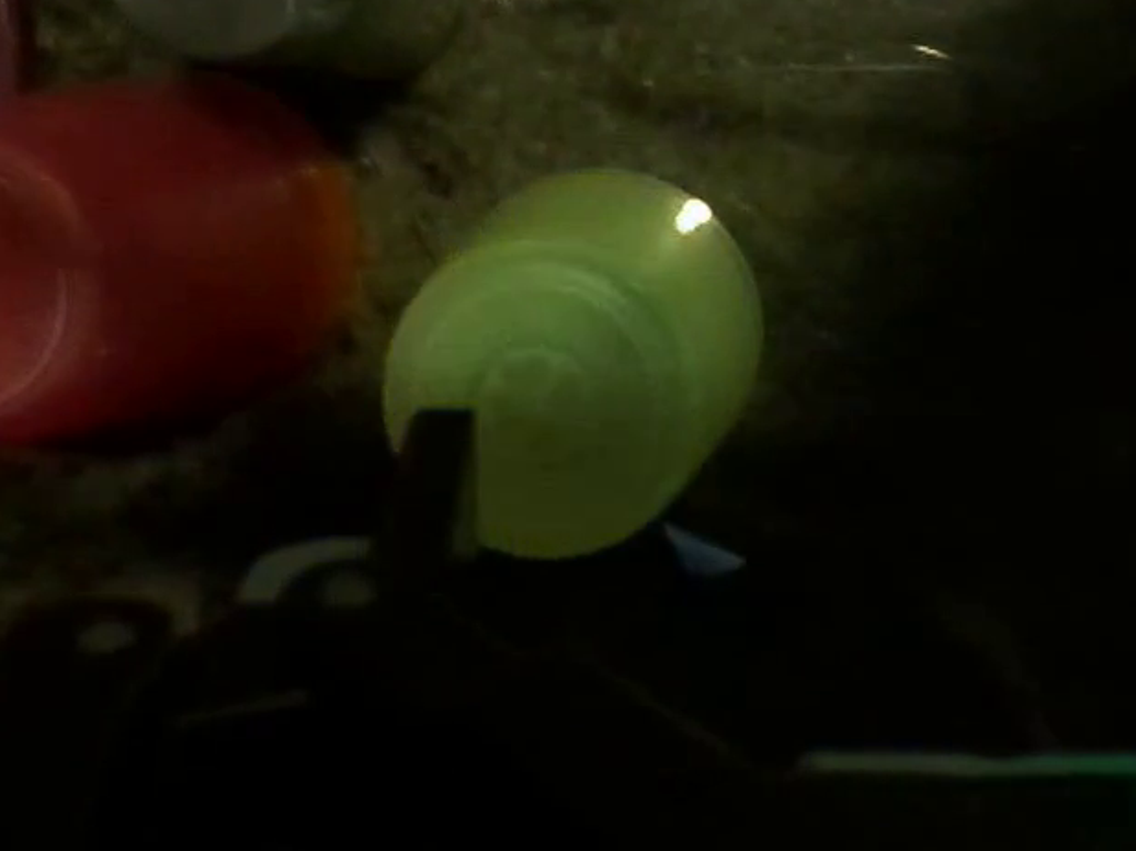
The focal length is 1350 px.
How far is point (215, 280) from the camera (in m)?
0.26
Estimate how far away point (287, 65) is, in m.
0.24
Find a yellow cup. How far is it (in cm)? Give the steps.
Pixel: (581, 328)
Endpoints: (463, 250), (697, 471)
Span in pixels = √((697 − 463)² + (471 − 250)²) = 322 px
Real span ≈ 5.5 cm
Distance = focal length × real span / span in pixels = 1350 × 5.5 / 322 = 23.1 cm
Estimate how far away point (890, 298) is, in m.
0.30
